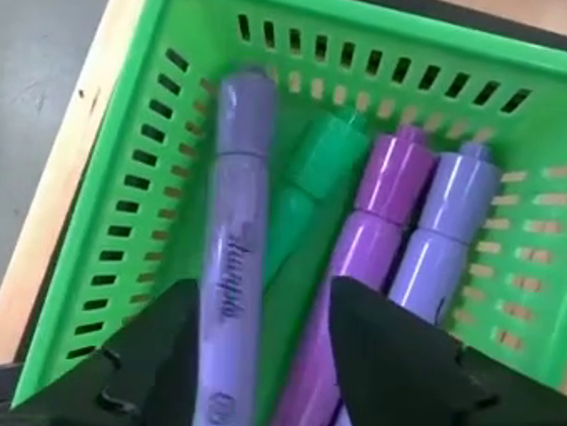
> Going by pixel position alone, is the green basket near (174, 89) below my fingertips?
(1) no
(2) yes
(1)
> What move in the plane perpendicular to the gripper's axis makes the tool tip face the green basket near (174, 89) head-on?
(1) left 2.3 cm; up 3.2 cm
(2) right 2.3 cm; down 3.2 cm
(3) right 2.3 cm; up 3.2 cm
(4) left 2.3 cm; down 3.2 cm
(1)
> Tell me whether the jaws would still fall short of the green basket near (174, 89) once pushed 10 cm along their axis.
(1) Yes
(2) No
(2)
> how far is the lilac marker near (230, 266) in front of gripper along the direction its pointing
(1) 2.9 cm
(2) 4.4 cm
(2)
